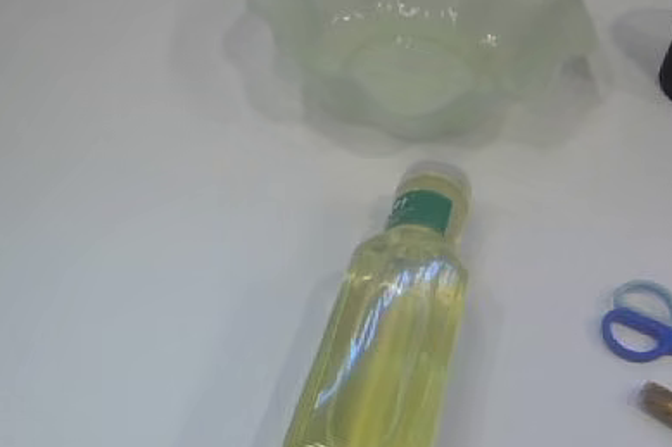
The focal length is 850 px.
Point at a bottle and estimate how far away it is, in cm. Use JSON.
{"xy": [360, 442], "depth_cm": 34.3}
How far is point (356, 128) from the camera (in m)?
0.554
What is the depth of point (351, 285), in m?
0.402
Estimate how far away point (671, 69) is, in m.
0.585
